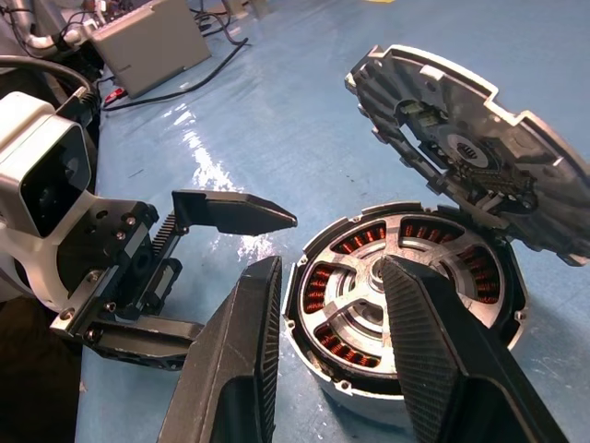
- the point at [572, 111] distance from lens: 24 centimeters
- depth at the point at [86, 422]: 20 centimeters
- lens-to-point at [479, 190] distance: 13 centimeters
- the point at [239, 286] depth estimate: 8 centimeters
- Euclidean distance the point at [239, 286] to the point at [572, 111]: 27 centimeters
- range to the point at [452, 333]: 7 centimeters
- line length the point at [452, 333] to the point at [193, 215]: 17 centimeters
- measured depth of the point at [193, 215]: 21 centimeters
